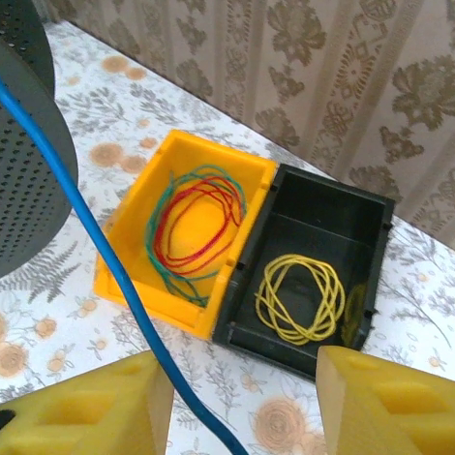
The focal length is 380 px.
Input: If the yellow coil were shoved to the right across the picture, would it head toward the edge or the middle?
Output: the edge
Input: Which border of the image, left or right, is nearer to the yellow coil?
Output: right
